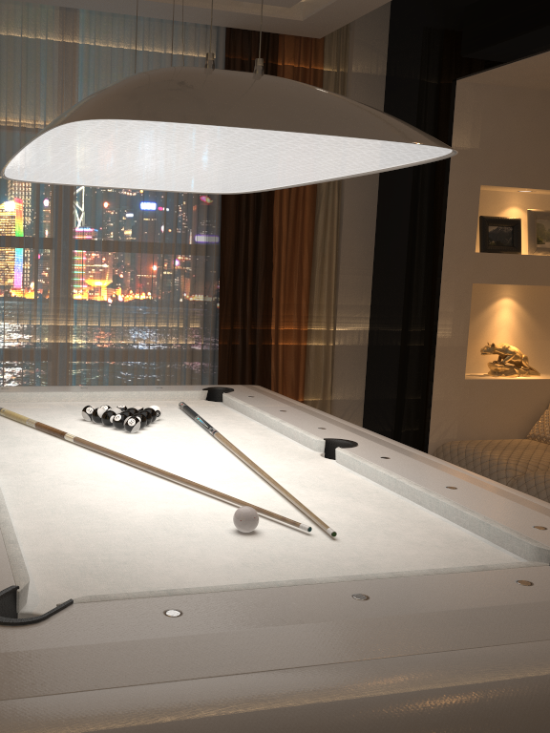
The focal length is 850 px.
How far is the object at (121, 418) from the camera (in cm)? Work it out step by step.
Endpoints: (82, 414), (160, 415)
Physical span ~ 28.0 cm
Apparent span = sqrt((160 - 82)**2 + (415 - 414)**2) = 78 px
Depth = focal length * physical span / apparent span = 850 * 28.0 / 78 = 305.1 cm
